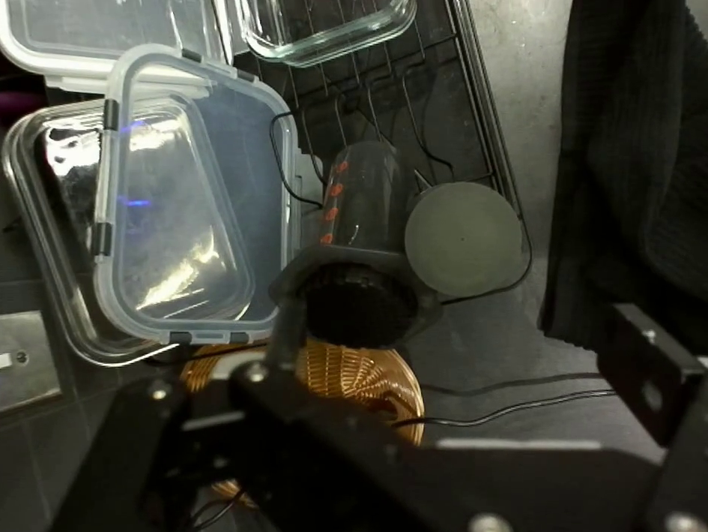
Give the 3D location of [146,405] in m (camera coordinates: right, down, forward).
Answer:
(-0.039, 0.026, 0.102)

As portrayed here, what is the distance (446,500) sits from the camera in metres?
0.072

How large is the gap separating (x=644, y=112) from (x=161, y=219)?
1.138 ft

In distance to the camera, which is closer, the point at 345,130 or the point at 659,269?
the point at 659,269

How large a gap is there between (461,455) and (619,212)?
340 mm

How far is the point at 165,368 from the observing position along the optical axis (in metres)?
0.514

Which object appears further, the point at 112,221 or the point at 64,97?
the point at 64,97

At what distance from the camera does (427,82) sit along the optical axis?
1.431 feet

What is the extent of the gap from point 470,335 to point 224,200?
0.232m

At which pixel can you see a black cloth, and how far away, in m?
[655, 168], 0.373 m

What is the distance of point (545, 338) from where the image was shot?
450 millimetres

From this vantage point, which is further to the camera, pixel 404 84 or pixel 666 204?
pixel 404 84

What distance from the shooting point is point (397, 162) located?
1.274 ft

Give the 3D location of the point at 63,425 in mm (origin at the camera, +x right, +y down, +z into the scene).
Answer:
(-227, 124, 429)

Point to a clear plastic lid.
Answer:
(198, 199)

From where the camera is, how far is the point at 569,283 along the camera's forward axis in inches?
16.74

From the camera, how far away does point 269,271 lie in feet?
1.430

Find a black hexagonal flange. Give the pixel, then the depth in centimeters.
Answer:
[418,310], 33.5 centimeters

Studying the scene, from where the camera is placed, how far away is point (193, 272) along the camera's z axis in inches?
15.33

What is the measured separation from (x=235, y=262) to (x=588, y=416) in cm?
30.6
